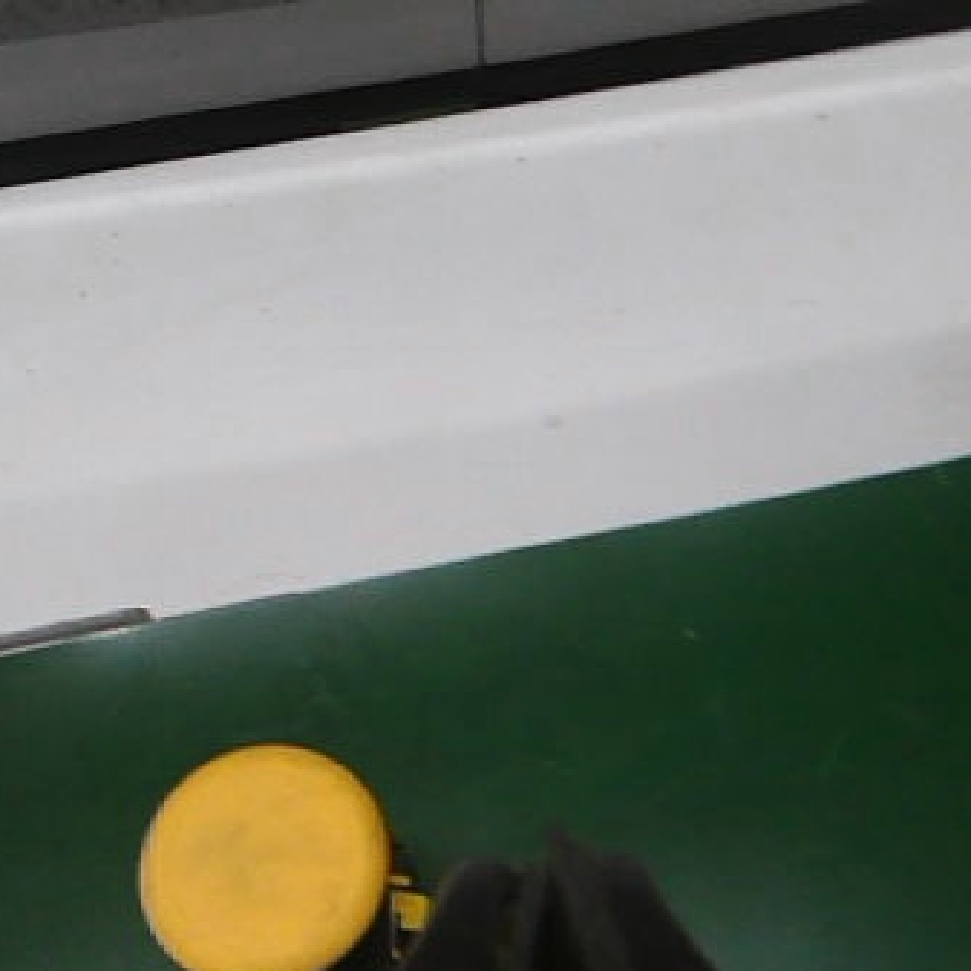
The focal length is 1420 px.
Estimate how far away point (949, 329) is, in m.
0.419
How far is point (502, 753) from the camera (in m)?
0.303
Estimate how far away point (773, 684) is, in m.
0.307
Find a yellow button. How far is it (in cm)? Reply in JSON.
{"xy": [266, 848], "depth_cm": 24.0}
